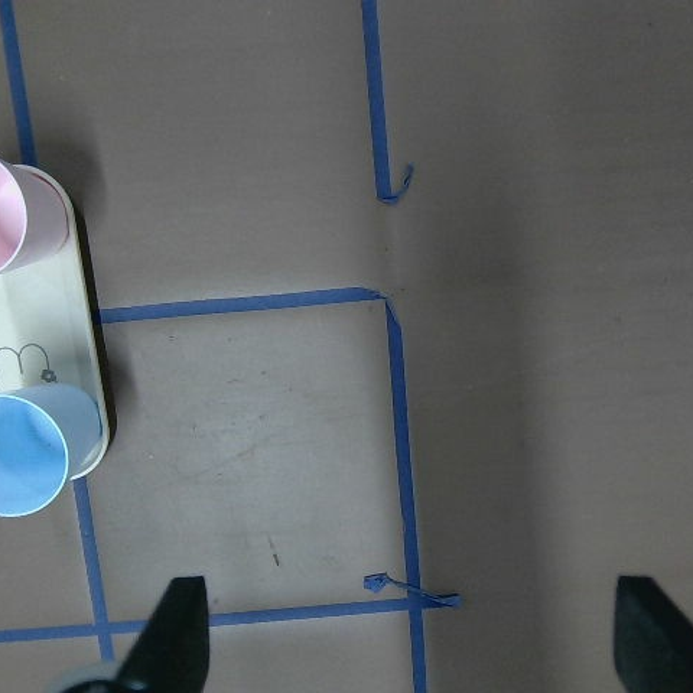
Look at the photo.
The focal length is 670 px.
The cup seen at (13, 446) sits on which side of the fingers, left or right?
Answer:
left
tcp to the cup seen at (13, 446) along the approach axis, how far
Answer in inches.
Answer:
11.7
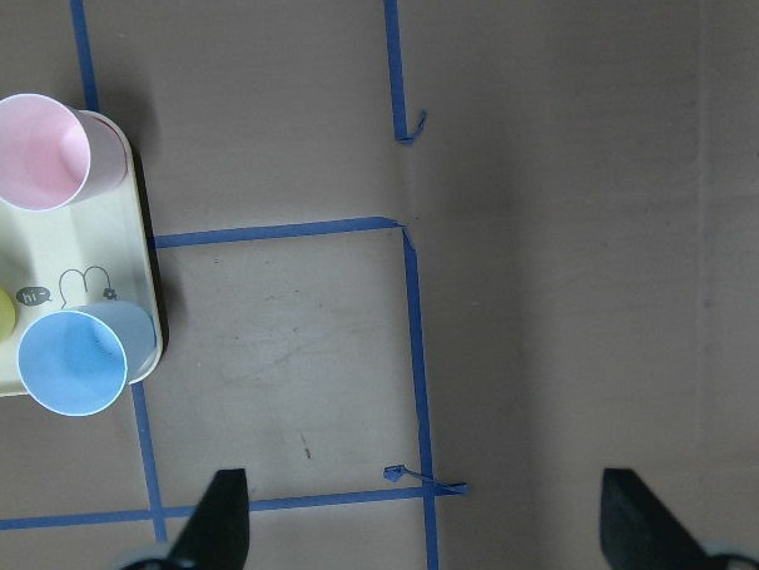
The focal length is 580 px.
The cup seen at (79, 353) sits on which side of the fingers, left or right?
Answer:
left
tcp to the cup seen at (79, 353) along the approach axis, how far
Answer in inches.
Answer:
11.7
